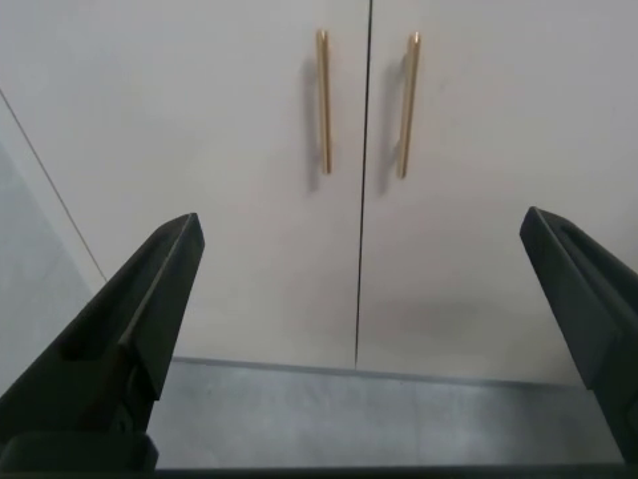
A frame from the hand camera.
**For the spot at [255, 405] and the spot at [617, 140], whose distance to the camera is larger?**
the spot at [255, 405]

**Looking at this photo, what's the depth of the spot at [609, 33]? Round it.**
14 in

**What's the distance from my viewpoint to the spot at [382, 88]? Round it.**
16 in

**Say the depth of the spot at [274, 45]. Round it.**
15 in

